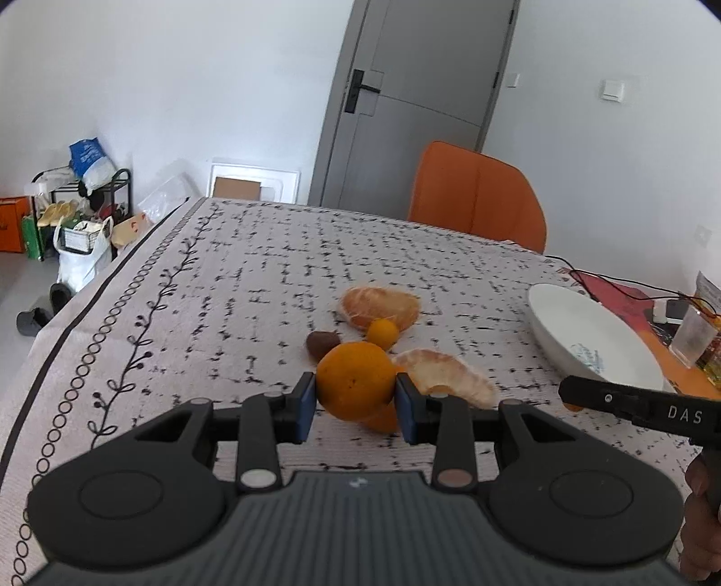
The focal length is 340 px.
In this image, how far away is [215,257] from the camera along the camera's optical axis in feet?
1.081

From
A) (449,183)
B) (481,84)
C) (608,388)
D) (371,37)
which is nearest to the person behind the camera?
(608,388)

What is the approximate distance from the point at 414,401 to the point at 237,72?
1744 mm

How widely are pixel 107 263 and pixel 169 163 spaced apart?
1.986 feet

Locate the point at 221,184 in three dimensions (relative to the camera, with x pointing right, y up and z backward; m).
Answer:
(-0.684, 0.587, -1.521)

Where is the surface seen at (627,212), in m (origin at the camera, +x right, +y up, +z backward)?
(0.891, 0.295, -0.816)

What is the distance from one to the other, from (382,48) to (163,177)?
1306 mm

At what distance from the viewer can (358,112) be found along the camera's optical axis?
1.482 meters

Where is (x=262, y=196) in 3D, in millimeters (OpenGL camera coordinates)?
(-492, 539, -1625)

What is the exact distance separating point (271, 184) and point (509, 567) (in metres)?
1.755

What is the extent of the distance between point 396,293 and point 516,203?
791 mm

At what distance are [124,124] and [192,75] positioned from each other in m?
0.455

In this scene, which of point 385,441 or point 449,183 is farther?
point 449,183

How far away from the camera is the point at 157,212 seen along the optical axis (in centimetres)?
134.4

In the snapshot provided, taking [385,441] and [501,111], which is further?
[501,111]

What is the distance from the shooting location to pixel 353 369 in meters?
0.140

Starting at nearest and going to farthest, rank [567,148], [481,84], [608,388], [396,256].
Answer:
[608,388] < [396,256] < [567,148] < [481,84]

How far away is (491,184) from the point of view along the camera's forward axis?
86.4 cm

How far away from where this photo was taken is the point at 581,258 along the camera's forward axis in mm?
1027

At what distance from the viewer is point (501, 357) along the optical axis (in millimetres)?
291

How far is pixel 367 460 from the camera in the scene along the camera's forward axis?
17.6 cm

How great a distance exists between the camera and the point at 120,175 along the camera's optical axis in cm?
133.3

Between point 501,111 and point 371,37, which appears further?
point 501,111
